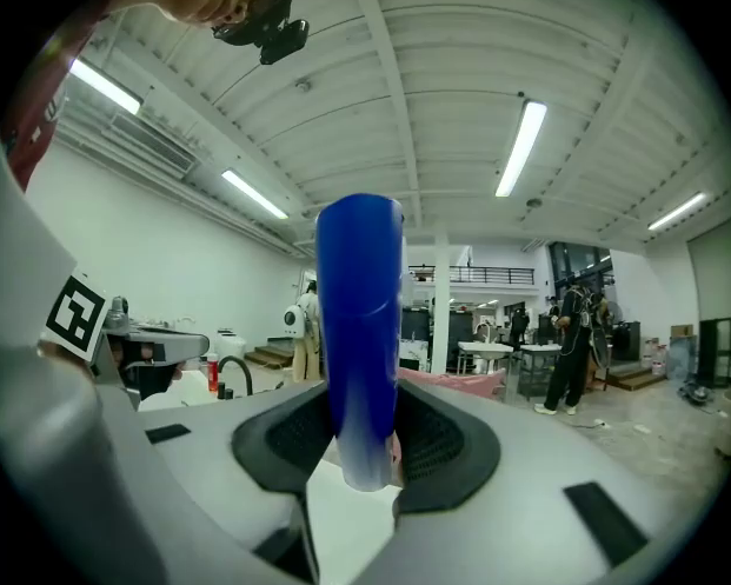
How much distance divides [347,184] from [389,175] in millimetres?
609

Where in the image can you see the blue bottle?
(358, 336)

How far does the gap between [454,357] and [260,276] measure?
168.78 inches

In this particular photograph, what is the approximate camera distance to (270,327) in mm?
4073

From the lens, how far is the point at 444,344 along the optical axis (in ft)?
8.229

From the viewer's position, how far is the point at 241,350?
264.7 centimetres

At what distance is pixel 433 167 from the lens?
1.819m

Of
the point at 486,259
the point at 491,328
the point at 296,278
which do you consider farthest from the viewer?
the point at 486,259

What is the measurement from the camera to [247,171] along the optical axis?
1962mm

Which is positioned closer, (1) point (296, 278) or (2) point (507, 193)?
(2) point (507, 193)

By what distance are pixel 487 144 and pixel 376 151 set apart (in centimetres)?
122.7

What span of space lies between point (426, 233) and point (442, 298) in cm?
121.2

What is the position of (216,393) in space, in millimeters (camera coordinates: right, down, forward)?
(-845, 574, 755)

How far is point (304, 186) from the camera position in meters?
2.385

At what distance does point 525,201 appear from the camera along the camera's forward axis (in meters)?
1.944

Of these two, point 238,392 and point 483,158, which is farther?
point 238,392

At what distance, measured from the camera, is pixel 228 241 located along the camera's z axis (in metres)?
2.922

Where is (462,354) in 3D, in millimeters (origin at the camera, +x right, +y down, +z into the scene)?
(1518, 990, 2522)
